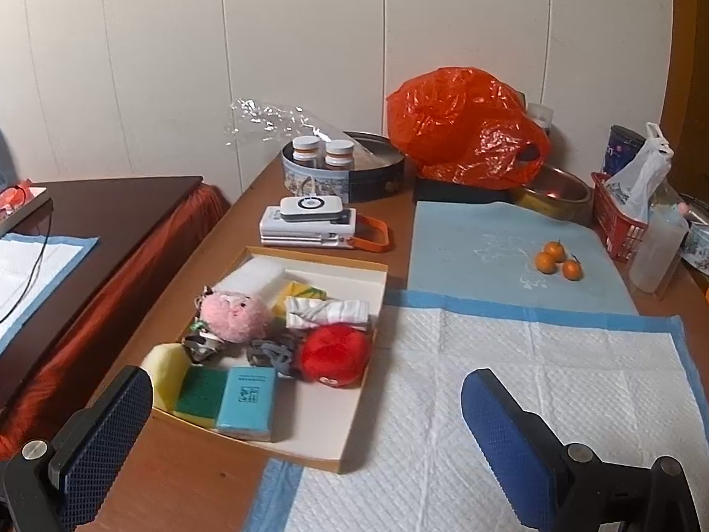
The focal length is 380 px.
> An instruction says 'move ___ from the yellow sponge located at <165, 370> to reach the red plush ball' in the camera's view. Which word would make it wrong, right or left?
Left
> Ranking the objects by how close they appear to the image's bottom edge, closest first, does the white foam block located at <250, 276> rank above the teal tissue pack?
No
